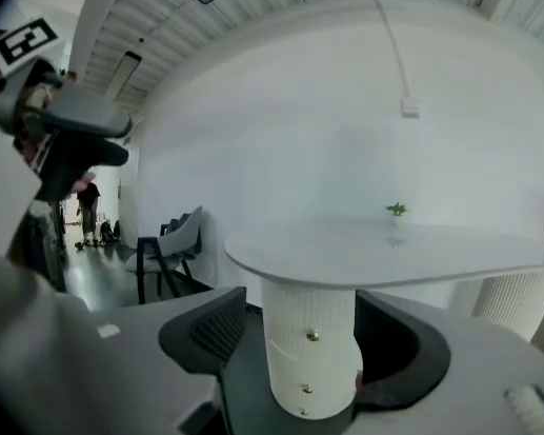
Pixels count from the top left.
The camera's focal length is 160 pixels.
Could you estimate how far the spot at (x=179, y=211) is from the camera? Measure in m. 1.396 m
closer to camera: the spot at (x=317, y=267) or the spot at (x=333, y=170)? The spot at (x=317, y=267)
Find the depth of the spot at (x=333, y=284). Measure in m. 0.177 m
